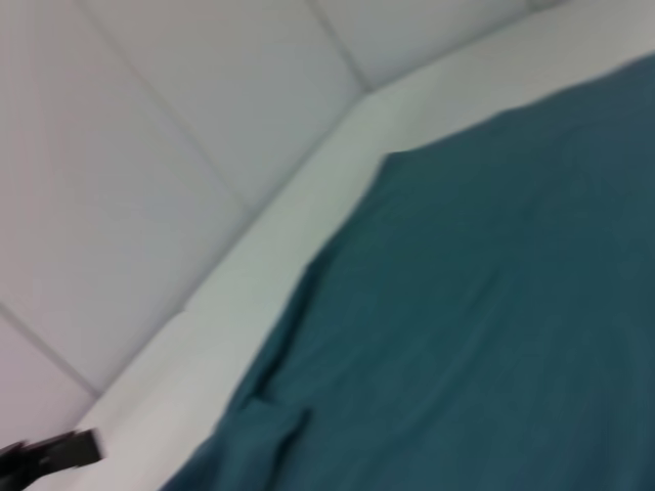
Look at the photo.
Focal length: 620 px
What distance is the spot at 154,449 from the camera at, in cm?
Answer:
64 cm
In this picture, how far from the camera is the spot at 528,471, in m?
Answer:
0.32 m
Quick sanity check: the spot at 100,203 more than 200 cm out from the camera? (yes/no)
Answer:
no
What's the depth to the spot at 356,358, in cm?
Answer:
51 cm
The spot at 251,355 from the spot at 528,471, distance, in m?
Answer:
0.39 m
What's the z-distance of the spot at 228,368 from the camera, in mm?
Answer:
671 mm
